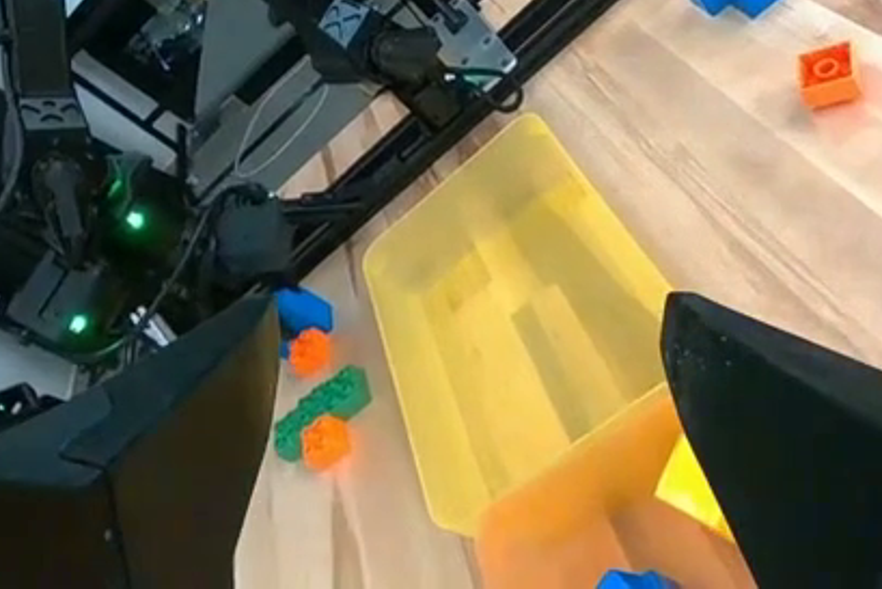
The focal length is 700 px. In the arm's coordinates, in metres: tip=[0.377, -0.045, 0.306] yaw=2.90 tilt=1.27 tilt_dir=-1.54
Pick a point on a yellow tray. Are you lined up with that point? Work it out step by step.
Yellow tray: pixel (518, 320)
Going straight down, the gripper lands: below the picture
Gap right in the picture ≈ -0.166 m
Gap up in the picture ≈ 0.252 m
Picture right, in the arm's axes = (cos(yaw), sin(yaw)) = (cos(2.90), sin(2.90)) = (-0.971, 0.239)
Picture up, in the arm's axes = (-sin(yaw), cos(yaw)) = (-0.239, -0.971)
Move = gap right × picture right + gap up × picture up = -0.166 × (-0.971, 0.239) + 0.252 × (-0.239, -0.971) = (0.101, -0.284) m
New position = tip + move = (0.377, -0.045) + (0.101, -0.284) = (0.478, -0.329) m
Length of the move = √(0.101² + (-0.284)²) = 0.301 m
Lined up (within 0.02 m)? 0.301 ≥ 0.02, so no
